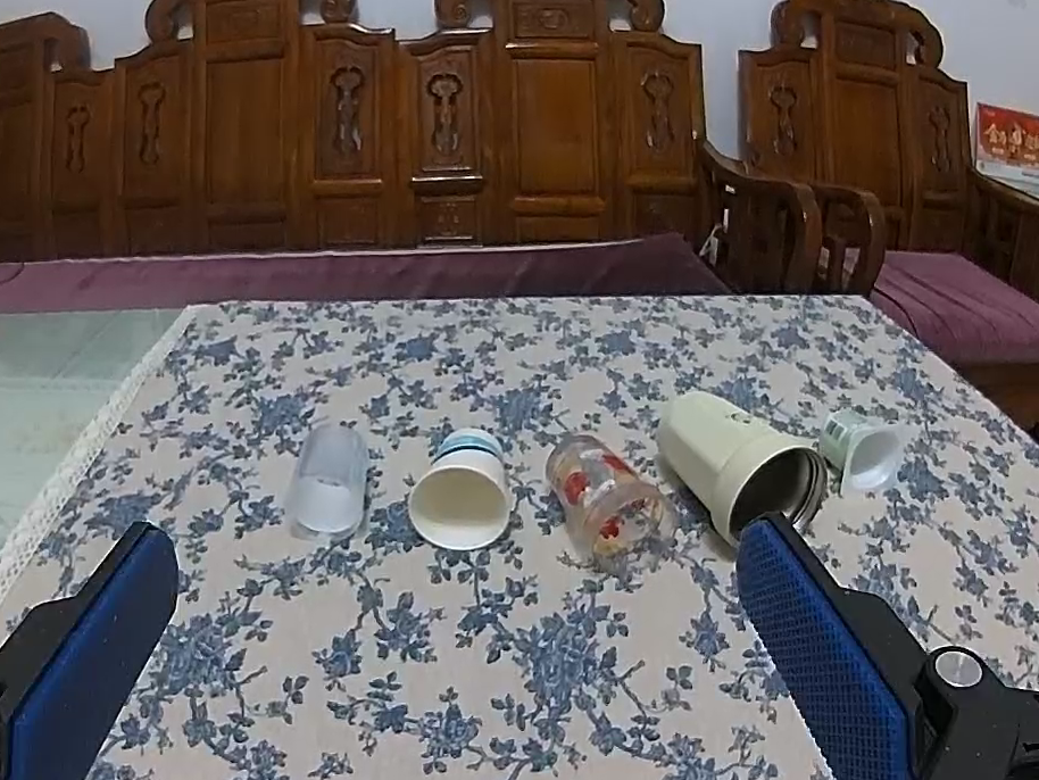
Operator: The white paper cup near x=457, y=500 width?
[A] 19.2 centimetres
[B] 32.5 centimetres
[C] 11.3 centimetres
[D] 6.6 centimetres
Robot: [D]
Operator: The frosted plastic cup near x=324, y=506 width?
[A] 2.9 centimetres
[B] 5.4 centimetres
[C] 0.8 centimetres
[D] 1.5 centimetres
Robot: [B]
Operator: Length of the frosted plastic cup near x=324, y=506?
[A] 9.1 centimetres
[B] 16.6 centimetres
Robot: [A]
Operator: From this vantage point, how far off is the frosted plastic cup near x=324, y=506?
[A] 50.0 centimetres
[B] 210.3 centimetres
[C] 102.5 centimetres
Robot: [A]
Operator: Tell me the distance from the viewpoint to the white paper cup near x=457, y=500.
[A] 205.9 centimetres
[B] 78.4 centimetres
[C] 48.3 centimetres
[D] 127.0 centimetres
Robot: [C]
